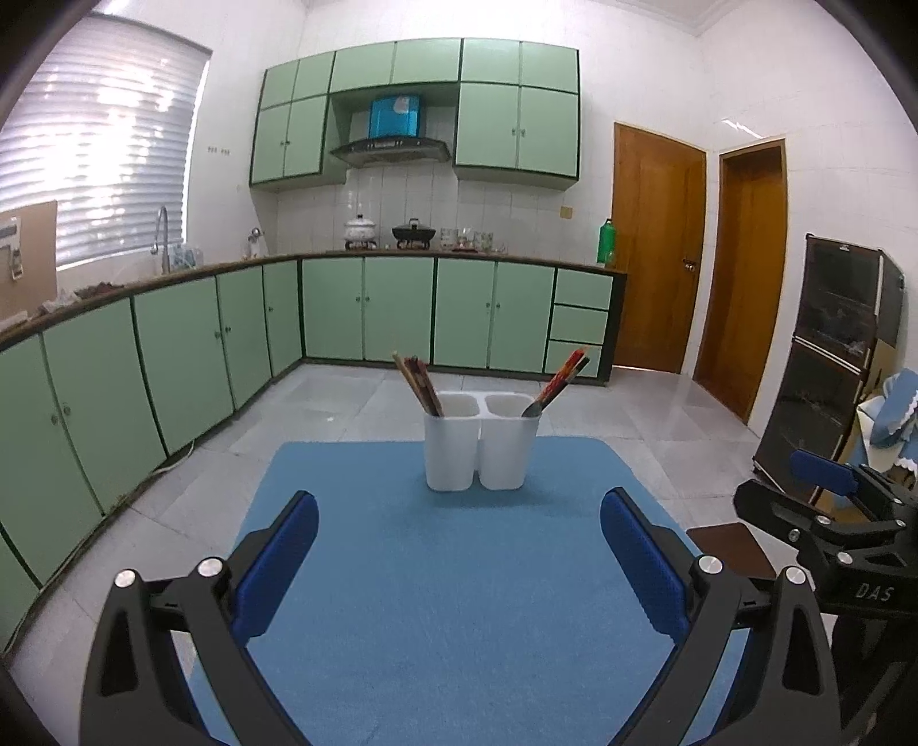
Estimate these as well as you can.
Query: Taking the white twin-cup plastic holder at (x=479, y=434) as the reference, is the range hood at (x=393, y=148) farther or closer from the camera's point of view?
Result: farther
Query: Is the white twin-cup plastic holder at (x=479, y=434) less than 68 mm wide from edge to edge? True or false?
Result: false
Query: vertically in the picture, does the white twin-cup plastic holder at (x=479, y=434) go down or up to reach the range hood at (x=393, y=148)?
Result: up
